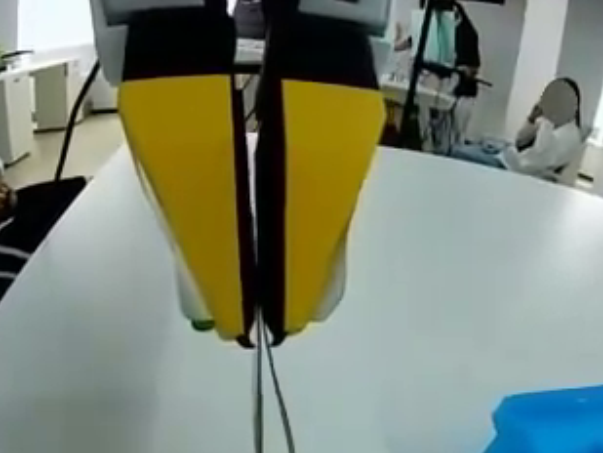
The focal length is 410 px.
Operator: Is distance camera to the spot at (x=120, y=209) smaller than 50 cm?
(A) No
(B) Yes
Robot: (B) Yes
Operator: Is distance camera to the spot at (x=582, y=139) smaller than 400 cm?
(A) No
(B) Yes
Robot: (B) Yes
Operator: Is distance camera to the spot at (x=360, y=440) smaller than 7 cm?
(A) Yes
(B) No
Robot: (B) No
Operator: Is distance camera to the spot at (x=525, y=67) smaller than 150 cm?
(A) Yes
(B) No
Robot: (B) No
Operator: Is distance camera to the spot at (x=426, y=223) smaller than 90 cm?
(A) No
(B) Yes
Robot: (B) Yes
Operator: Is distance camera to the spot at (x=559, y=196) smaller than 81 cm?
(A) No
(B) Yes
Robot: (B) Yes
